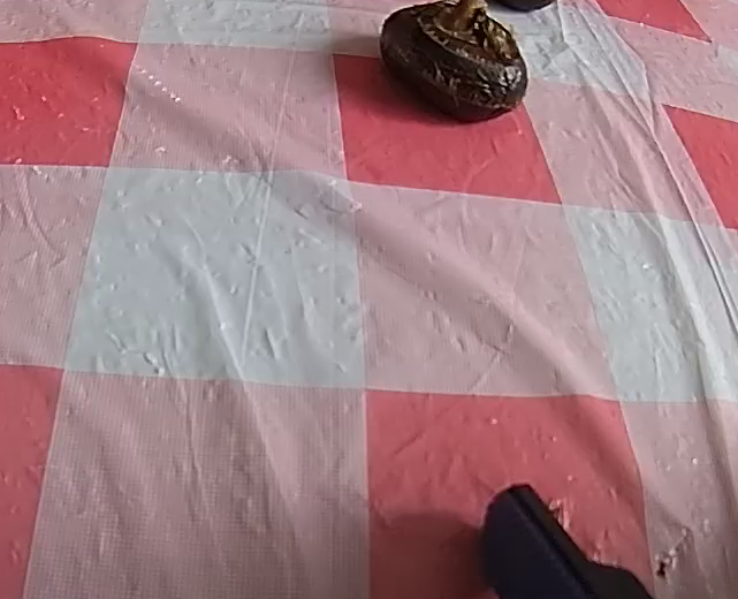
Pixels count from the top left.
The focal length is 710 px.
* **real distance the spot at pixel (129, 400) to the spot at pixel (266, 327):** 1.2 inches
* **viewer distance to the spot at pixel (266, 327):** 5.5 inches
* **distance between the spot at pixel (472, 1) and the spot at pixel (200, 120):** 3.3 inches
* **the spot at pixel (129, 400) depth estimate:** 4.9 inches
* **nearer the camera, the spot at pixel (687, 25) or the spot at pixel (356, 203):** The spot at pixel (356, 203)
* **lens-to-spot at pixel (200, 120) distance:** 6.8 inches
